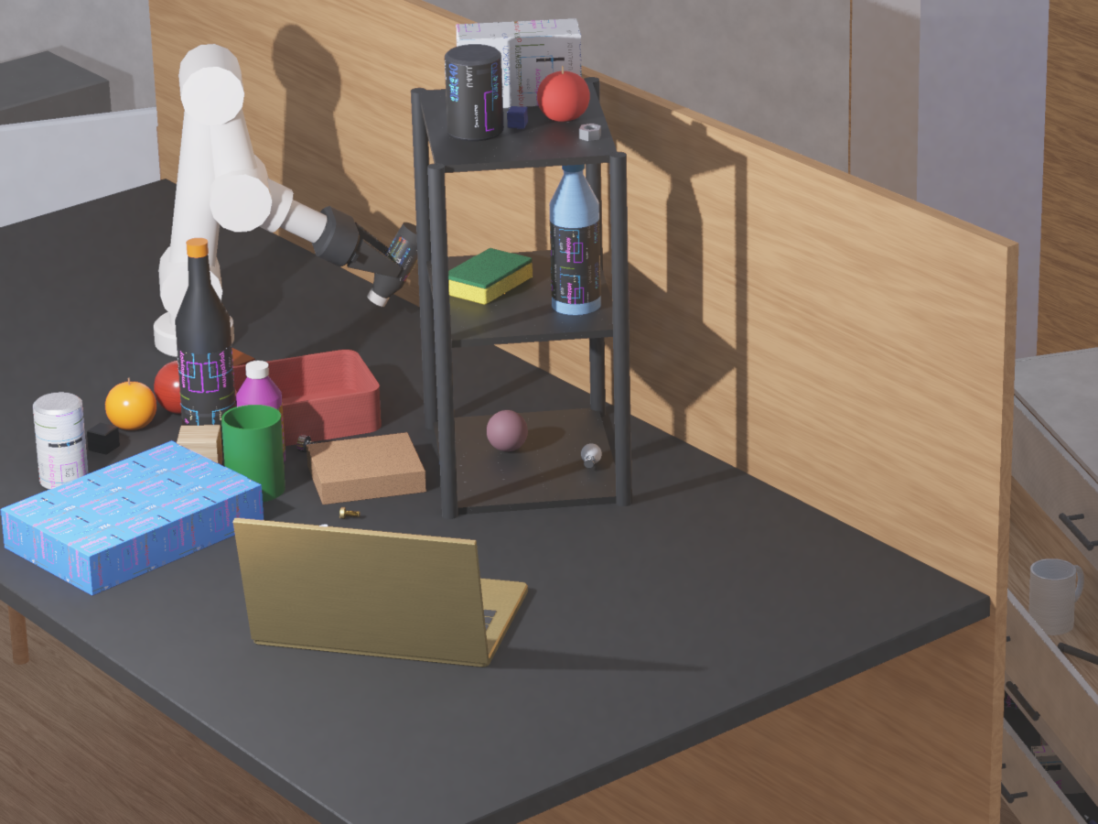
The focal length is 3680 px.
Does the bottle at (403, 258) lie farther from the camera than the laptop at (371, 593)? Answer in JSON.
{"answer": true}
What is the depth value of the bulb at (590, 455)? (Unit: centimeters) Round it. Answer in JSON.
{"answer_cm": 500}
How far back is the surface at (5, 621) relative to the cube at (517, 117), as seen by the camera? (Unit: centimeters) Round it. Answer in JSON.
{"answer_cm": 181}
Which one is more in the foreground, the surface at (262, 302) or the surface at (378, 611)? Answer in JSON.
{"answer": "surface at (378, 611)"}
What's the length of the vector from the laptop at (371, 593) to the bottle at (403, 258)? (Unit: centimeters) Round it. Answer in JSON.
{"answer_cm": 100}
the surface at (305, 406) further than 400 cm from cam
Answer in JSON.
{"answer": true}
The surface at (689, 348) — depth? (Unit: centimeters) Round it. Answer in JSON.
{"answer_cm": 503}
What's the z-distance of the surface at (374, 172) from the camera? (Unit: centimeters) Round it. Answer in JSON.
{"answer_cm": 553}
